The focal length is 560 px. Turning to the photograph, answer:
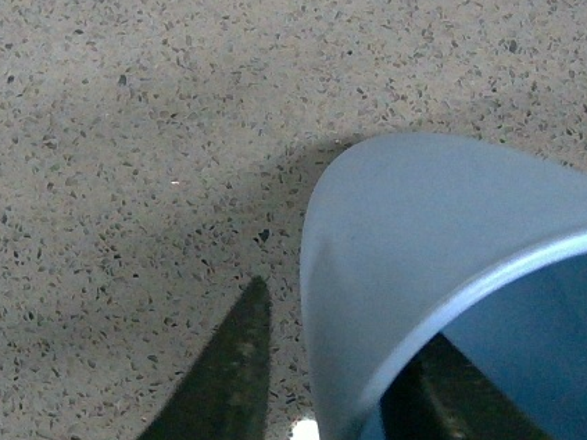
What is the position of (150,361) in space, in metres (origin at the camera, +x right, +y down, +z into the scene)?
(-0.047, 0.046, 0.181)

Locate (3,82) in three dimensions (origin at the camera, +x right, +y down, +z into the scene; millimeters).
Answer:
(-104, -49, 190)

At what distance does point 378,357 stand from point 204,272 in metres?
0.12

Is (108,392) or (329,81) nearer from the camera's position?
(108,392)

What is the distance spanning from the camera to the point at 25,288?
0.18 metres

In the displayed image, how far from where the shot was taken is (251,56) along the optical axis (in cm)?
19.9

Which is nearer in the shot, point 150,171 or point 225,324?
point 225,324

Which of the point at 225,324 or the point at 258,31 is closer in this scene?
the point at 225,324

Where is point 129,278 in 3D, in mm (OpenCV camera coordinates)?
(-55, 20, 184)

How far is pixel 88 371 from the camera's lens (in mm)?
179

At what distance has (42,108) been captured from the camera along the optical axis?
0.19 m

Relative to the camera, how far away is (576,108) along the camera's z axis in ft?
0.68

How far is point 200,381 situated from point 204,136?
13.2 cm

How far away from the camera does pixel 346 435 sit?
0.251 feet

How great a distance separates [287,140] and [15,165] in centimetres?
9.5

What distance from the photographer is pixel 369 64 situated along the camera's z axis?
0.20 m

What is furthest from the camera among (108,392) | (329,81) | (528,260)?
(329,81)

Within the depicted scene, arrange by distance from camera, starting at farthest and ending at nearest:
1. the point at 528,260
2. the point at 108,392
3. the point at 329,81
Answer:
the point at 329,81, the point at 108,392, the point at 528,260

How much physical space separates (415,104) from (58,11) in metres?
0.14

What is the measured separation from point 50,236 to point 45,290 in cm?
1.8

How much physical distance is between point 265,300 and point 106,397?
0.11 m

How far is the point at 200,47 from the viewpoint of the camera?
198 mm

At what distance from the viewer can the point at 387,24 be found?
0.21 m
